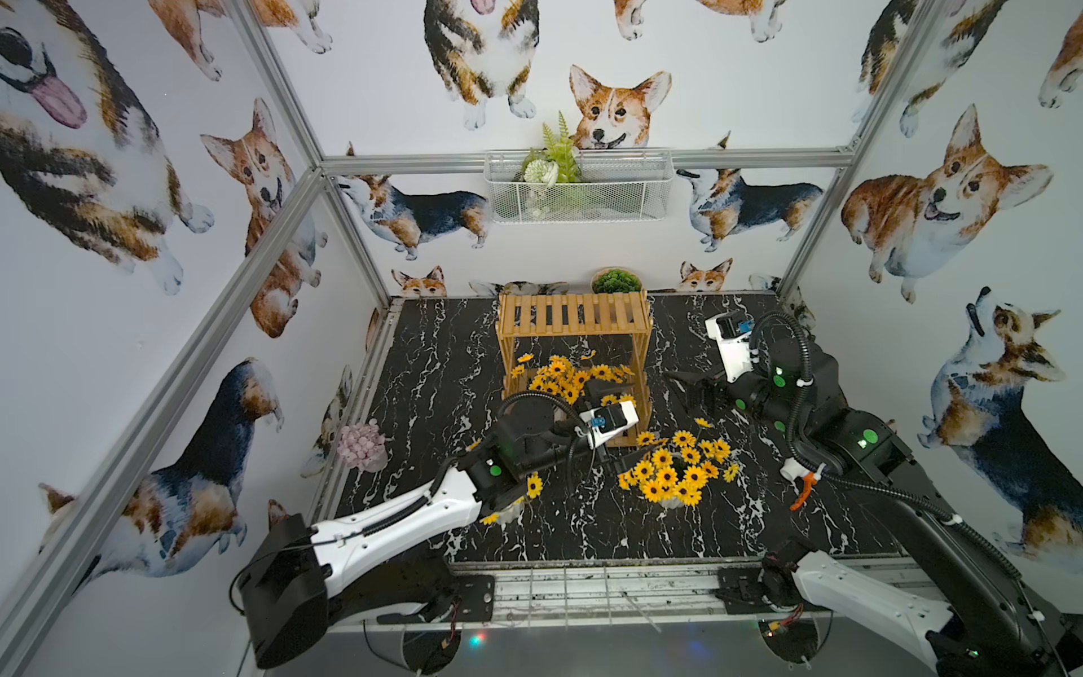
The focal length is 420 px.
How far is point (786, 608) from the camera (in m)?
0.729
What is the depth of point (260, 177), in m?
0.776
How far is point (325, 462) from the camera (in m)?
0.969
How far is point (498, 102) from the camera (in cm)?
86.3
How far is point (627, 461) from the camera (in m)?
0.589
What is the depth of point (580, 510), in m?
0.858
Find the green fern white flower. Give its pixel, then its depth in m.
(551, 165), 0.828 m
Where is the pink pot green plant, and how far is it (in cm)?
(610, 280), 111.2 cm
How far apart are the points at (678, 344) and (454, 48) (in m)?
0.837
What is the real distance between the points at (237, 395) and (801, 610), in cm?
102.7
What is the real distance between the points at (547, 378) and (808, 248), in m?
0.804
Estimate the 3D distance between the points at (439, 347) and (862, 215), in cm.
107.6
